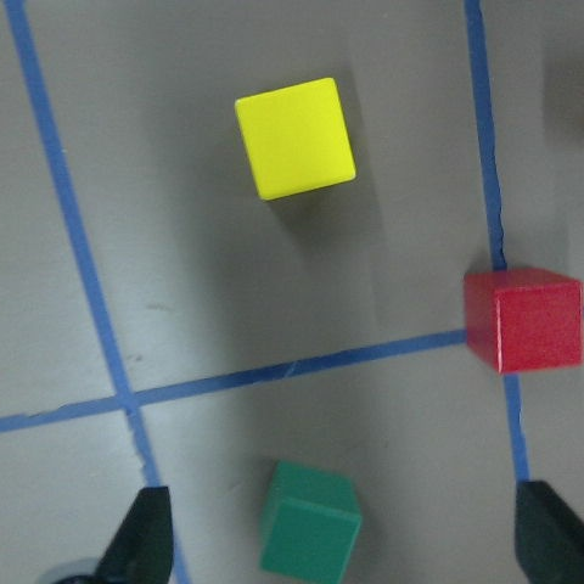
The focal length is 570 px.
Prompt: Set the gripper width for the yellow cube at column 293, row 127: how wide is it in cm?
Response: 4.8

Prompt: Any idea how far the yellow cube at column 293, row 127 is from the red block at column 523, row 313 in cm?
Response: 15.0

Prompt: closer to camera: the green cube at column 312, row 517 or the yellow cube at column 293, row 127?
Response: yellow cube

